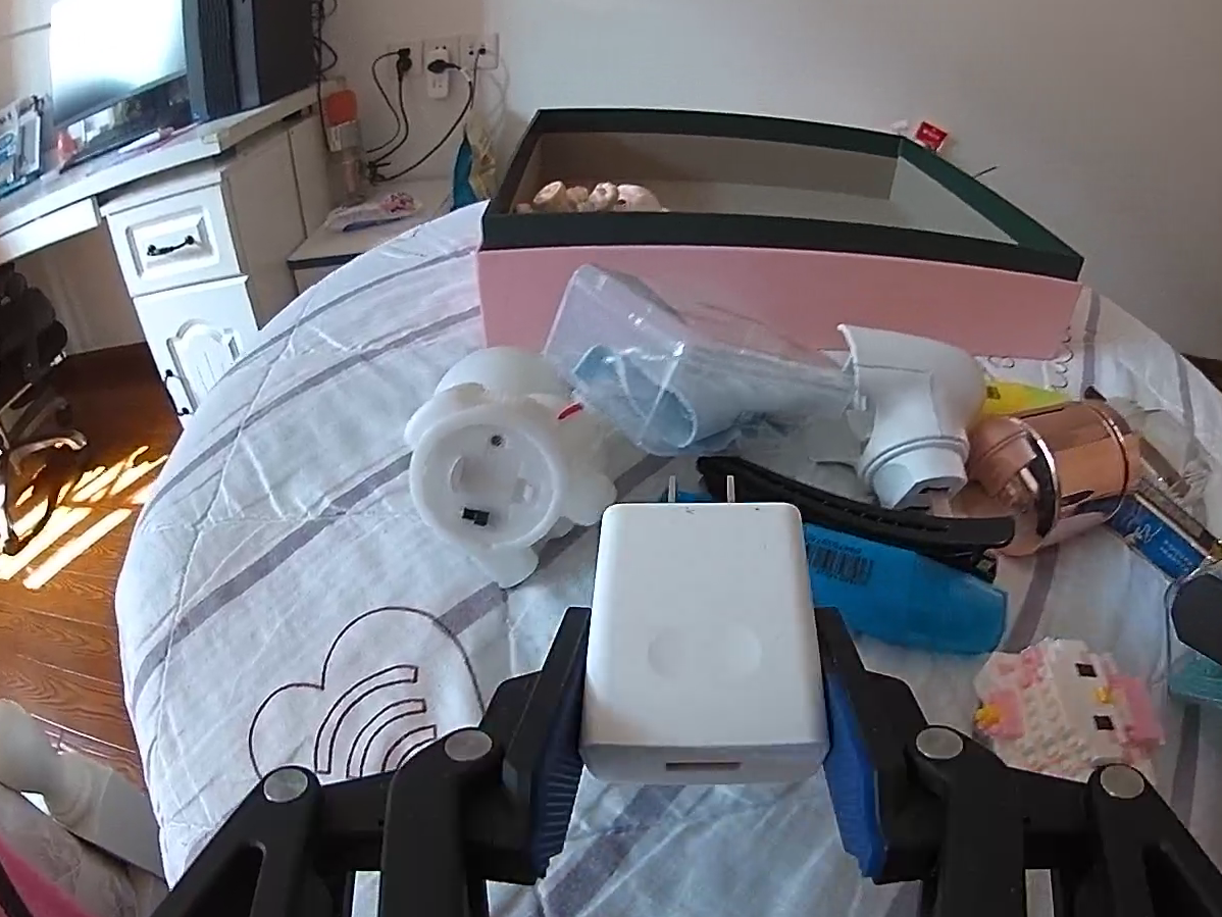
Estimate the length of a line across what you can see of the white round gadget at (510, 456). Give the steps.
Physical size ≈ 4.6 cm
Edge pixels: (434, 526), (571, 402)
Apparent size = sqrt((571 - 434)^2 + (526 - 402)^2) = 185 px
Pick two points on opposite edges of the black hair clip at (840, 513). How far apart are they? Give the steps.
Physical size ≈ 8.5 cm
Edge pixels: (700, 483), (996, 548)
Apparent size = sqrt((996 - 700)^2 + (548 - 483)^2) = 303 px
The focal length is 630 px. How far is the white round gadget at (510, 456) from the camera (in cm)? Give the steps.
Depth = focal length * physical size / apparent size = 630 * 4.6 / 185 = 15.7 cm
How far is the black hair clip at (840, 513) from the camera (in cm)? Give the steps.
Depth = focal length * physical size / apparent size = 630 * 8.5 / 303 = 17.7 cm
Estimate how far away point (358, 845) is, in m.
0.060
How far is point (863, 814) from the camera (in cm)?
6.7
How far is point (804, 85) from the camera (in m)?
1.217
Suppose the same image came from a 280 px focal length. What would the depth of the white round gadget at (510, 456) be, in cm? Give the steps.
Depth = focal length * physical size / apparent size = 280 * 4.6 / 185 = 7.0 cm
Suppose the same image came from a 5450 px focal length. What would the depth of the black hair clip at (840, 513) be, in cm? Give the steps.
Depth = focal length * physical size / apparent size = 5450 * 8.5 / 303 = 152.9 cm
